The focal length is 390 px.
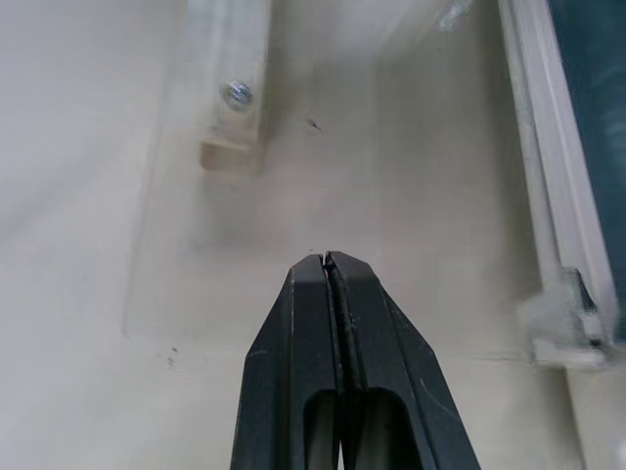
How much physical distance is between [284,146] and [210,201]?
0.132 ft

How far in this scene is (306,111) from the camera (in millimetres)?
175

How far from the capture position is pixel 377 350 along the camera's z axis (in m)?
0.063

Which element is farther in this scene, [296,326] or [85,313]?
[85,313]

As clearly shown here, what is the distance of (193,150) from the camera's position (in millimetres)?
153

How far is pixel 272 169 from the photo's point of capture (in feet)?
0.524

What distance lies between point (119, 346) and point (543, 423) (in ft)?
0.504

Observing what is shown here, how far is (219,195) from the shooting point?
0.494 feet

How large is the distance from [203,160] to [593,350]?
0.493ft

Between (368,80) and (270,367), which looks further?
(368,80)

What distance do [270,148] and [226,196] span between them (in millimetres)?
29

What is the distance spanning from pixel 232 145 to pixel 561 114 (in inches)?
4.78

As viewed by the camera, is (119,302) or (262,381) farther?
(119,302)

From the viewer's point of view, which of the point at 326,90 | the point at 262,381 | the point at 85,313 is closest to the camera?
the point at 262,381

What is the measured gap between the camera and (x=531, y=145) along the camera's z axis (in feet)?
0.481

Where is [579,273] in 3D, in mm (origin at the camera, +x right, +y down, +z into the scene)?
(89, 13, 125)

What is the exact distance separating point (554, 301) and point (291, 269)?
101mm

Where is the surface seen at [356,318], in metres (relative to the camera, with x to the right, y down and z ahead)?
(0.008, 0.014, 0.067)

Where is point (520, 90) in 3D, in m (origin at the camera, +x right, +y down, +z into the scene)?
(0.086, -0.058, 0.154)

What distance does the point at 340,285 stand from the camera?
2.93 inches

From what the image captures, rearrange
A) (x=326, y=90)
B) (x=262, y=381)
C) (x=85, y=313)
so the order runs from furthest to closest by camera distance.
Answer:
(x=326, y=90) → (x=85, y=313) → (x=262, y=381)

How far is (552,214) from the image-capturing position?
135 millimetres

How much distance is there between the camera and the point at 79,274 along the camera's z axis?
0.130 metres
